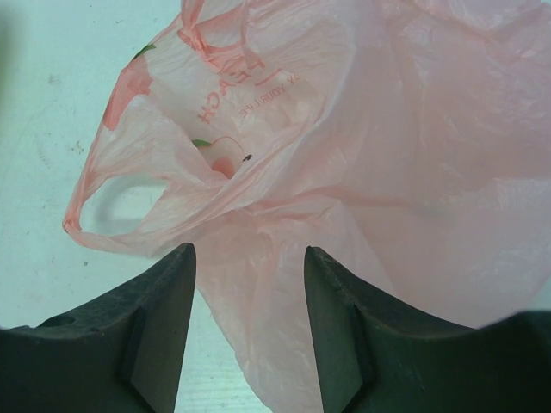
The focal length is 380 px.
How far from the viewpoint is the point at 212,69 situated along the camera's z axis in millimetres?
341

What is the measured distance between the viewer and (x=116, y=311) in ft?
0.25

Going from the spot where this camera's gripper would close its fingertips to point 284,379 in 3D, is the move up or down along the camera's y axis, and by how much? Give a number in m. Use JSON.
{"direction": "down", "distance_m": 0.093}

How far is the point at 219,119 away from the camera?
0.35 metres

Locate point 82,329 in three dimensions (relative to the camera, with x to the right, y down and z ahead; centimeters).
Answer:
(-3.3, 2.1, 6.2)

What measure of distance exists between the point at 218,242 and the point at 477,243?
20.3 centimetres

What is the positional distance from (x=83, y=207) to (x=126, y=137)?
0.13 meters

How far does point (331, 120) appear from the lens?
0.21 meters

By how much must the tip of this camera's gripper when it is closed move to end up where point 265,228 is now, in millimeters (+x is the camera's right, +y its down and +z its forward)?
(4, -4, 98)

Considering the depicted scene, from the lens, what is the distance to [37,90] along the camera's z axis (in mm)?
425

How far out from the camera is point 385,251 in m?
0.31

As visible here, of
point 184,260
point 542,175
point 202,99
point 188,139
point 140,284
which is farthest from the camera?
point 202,99

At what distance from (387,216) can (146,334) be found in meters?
0.27

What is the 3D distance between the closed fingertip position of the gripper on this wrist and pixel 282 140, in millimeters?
88

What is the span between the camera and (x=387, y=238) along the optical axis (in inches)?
12.35

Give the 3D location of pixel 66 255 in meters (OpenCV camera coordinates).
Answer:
(-0.219, 0.051, 0.379)

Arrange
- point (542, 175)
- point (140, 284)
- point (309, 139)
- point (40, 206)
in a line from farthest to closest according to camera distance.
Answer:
point (40, 206)
point (542, 175)
point (309, 139)
point (140, 284)

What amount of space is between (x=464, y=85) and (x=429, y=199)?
94 millimetres

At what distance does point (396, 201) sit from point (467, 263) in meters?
0.07

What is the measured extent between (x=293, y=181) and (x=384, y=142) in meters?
0.08

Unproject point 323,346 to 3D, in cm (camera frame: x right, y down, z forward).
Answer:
(1.4, 4.0, 10.8)

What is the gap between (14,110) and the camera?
0.43 metres

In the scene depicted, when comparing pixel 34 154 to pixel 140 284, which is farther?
pixel 34 154

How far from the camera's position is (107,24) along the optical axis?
0.42m

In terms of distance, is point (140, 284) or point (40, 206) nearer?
point (140, 284)

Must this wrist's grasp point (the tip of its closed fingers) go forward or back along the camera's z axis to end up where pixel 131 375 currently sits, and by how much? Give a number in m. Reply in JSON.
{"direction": "back", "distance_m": 0.081}

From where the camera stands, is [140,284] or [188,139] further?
[188,139]
